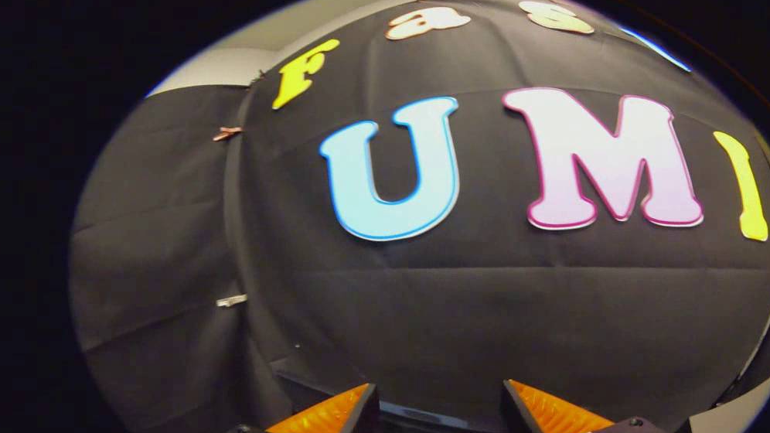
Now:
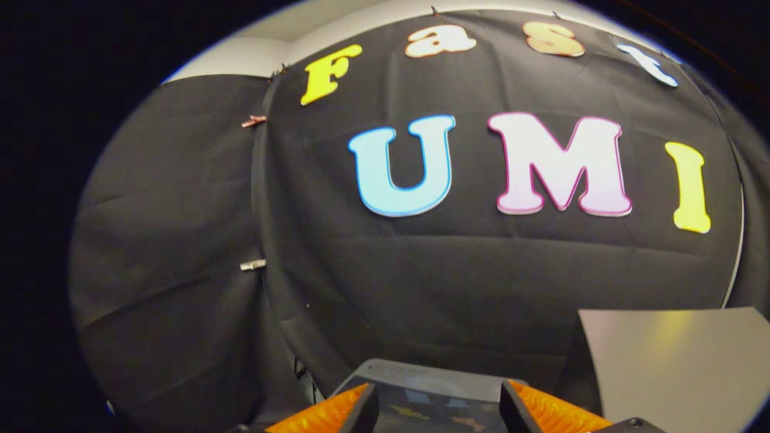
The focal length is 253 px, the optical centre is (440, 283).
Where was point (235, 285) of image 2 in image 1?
[213, 324]
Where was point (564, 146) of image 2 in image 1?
[613, 130]
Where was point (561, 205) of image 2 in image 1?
[620, 214]
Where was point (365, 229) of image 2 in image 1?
[347, 259]
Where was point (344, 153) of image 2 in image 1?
[316, 159]
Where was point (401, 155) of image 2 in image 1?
[386, 153]
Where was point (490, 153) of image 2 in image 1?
[512, 142]
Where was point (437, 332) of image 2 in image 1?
[451, 391]
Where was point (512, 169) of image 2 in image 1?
[547, 164]
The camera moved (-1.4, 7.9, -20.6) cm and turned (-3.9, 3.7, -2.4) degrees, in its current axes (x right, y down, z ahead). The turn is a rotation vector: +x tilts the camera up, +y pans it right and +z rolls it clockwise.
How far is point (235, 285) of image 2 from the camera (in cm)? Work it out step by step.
In image 1: (213, 324)
Lens distortion: too large to triangulate
Estimated depth ≈ 77.3 cm
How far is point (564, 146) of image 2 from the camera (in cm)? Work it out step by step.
In image 1: (613, 130)
Lens distortion: too large to triangulate
Estimated depth ≈ 48.1 cm
